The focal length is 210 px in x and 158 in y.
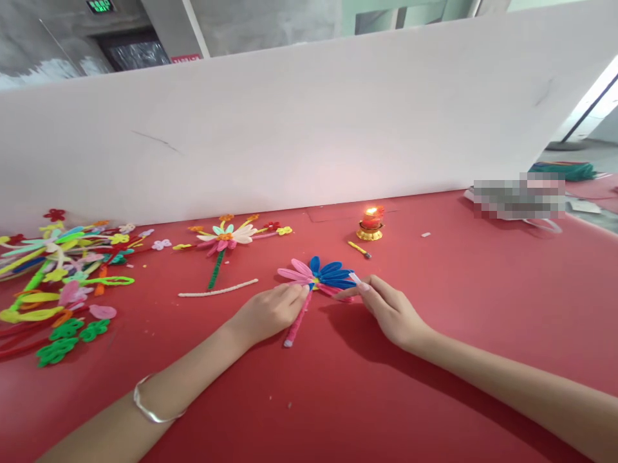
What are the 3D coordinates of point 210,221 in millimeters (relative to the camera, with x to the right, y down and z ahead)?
(-275, -36, 561)

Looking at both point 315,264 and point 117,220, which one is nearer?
point 315,264

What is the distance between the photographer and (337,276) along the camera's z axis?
0.367 metres

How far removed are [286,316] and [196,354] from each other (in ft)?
0.392

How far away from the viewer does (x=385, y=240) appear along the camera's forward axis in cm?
45.2

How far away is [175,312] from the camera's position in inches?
13.22

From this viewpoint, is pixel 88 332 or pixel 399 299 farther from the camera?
pixel 88 332

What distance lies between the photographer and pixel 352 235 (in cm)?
47.3

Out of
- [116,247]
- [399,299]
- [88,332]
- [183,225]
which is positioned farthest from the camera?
[183,225]

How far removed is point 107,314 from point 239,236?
29.2cm

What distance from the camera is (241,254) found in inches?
17.57

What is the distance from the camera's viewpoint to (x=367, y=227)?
440 mm

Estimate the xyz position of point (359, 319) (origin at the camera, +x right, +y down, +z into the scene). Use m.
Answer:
(0.073, 0.171, 0.308)

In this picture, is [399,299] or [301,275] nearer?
[399,299]

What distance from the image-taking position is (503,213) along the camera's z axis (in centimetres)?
87.4

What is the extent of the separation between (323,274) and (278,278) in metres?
0.084

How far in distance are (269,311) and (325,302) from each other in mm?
108

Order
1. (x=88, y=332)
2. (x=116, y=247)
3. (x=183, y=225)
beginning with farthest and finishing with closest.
(x=183, y=225) → (x=116, y=247) → (x=88, y=332)

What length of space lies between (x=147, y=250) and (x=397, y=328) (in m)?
0.556

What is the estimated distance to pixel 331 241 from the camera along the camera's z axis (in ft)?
1.517

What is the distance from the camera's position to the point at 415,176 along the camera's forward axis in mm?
598

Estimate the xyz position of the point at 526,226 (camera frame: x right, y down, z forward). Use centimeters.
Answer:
(44.6, -1.2, 46.2)

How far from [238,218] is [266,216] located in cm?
8.0
